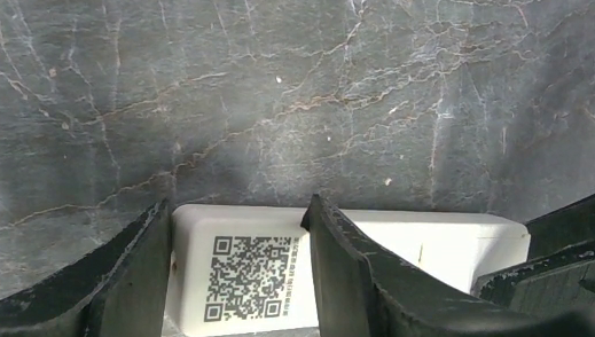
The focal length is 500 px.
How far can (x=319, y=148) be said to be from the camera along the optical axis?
0.17 m

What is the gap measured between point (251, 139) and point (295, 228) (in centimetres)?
3.2

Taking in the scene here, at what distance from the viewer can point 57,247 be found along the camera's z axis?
13.5 cm

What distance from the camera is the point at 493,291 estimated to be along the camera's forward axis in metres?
0.19

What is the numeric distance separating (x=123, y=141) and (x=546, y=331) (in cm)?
12.1

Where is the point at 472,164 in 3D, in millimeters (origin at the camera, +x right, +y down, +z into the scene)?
(74, -2, 218)

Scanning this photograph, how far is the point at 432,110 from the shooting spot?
0.20m

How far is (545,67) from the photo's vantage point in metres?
0.23

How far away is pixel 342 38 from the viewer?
6.66 inches

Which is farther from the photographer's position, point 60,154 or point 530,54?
point 530,54

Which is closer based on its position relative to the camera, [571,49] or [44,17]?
[44,17]

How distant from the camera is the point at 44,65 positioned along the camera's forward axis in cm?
12.2

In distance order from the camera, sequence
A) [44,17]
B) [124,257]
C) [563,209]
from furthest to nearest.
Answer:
1. [563,209]
2. [44,17]
3. [124,257]

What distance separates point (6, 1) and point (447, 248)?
0.16 m

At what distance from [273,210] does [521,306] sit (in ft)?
0.33

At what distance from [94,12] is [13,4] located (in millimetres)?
20

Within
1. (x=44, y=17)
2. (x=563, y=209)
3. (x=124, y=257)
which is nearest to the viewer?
(x=124, y=257)

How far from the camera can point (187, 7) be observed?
139 millimetres

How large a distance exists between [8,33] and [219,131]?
0.07 meters

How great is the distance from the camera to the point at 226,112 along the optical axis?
15.3 cm

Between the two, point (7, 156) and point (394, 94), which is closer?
point (7, 156)

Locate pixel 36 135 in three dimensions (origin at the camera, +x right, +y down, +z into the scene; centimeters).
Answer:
(-7.0, -0.9, 12.5)

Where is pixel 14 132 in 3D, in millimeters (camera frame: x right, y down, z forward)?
(-74, -9, 122)
